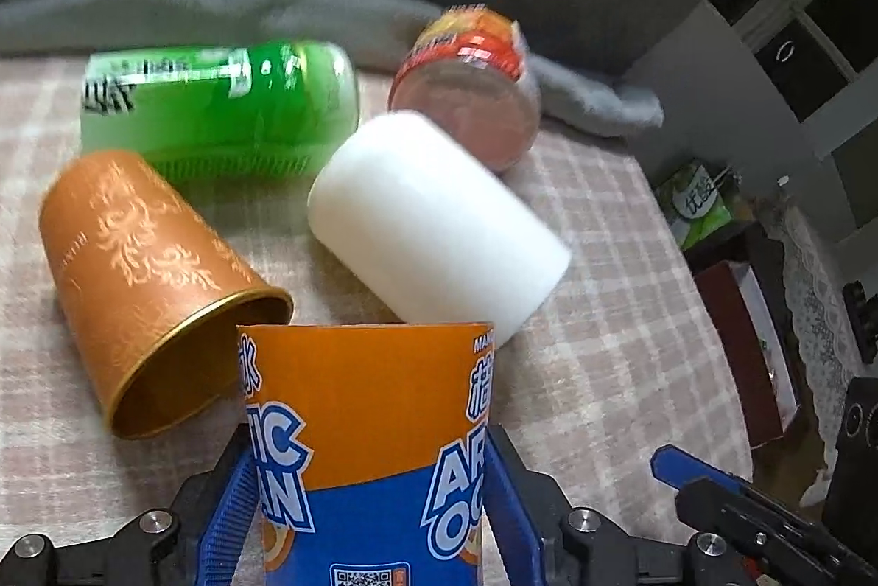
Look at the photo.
The breadth of the white cup seen at (401, 203) is about 7cm.
Of the white cup seen at (401, 203) and the copper patterned cup seen at (156, 293), the one farther from the camera is the white cup.
From one end to the other, the white cup seen at (401, 203) is roughly 9cm.
